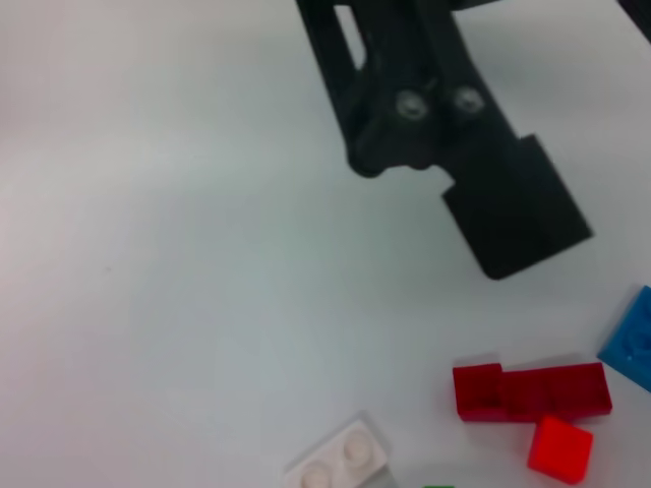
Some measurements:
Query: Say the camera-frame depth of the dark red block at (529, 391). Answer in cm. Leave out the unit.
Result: 20.1
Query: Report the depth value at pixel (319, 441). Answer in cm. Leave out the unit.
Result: 20.1
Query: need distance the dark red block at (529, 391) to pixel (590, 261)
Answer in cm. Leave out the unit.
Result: 6.5
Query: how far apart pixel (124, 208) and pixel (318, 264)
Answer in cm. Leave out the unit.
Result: 8.0
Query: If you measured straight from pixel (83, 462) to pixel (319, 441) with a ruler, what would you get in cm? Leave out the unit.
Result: 7.4
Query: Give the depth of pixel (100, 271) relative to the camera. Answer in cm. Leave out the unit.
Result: 23.0
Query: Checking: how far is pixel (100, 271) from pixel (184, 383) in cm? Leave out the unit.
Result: 5.6
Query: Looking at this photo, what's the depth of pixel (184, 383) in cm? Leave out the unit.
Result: 21.0
